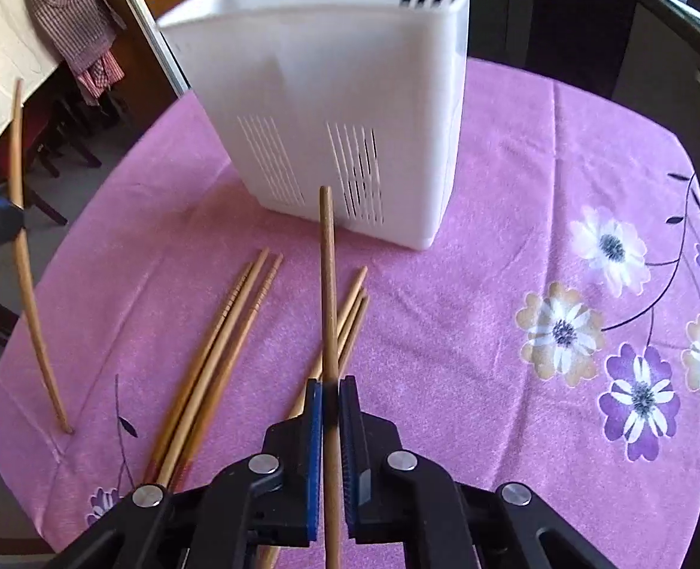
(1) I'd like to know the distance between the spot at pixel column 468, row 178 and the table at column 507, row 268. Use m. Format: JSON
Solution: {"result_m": 0.076}
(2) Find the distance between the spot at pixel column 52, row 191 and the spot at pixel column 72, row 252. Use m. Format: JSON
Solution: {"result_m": 2.005}
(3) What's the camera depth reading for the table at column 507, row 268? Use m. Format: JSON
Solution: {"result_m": 0.211}
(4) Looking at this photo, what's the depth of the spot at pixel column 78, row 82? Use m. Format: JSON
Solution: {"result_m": 0.864}
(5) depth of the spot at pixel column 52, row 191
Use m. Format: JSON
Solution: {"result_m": 1.563}
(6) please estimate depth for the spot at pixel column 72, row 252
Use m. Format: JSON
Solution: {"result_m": 0.271}
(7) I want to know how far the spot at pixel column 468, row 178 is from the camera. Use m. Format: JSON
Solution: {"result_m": 0.248}
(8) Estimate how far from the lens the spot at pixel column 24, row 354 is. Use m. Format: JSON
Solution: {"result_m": 0.227}
